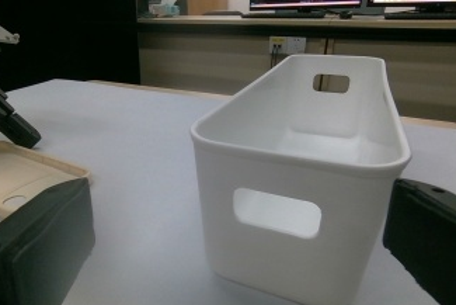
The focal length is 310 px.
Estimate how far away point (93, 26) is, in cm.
142.3
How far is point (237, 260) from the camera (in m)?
0.17
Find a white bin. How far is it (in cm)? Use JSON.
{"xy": [324, 183], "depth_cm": 12.3}
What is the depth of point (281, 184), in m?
0.13
